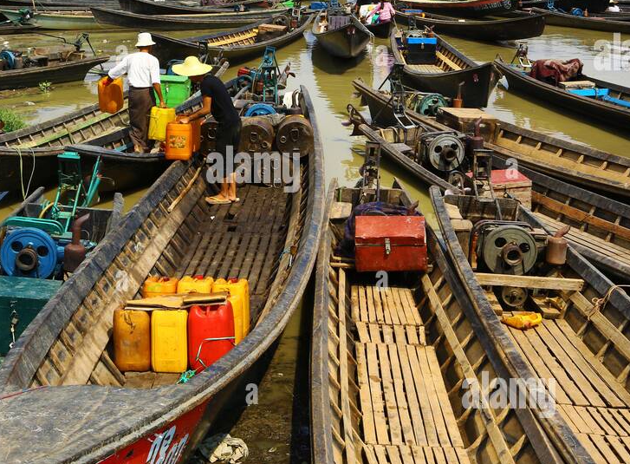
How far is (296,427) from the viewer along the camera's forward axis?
7.05 meters

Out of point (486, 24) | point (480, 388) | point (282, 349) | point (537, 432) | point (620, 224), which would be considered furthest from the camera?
point (486, 24)

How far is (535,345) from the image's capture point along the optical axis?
7859 mm

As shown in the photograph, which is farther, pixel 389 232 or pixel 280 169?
pixel 280 169

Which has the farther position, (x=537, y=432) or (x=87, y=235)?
(x=87, y=235)

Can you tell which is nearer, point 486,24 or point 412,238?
point 412,238

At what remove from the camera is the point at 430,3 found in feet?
107

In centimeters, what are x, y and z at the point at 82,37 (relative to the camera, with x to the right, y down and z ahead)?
(-640, -536, 1978)

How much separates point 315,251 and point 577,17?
26387mm

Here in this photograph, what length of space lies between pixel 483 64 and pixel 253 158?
7.60 m

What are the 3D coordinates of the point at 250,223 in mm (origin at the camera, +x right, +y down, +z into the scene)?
(-926, -124, 10421)

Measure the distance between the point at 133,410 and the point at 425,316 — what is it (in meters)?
4.64

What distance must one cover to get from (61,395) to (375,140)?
35.1 feet

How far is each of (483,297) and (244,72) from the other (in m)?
13.9

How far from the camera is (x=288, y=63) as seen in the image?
78.6 feet

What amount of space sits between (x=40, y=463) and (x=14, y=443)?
0.95ft

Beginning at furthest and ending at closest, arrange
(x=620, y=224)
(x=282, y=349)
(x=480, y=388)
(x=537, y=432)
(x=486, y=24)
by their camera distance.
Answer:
(x=486, y=24) → (x=620, y=224) → (x=282, y=349) → (x=480, y=388) → (x=537, y=432)

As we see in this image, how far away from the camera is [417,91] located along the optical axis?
59.9ft

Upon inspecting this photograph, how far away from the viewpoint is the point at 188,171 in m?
10.8

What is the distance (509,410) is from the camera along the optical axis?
598cm

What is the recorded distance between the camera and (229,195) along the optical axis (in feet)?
36.5

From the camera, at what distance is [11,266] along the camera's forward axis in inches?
297

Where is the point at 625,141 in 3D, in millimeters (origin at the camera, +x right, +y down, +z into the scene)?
(6852, -2013, 16993)
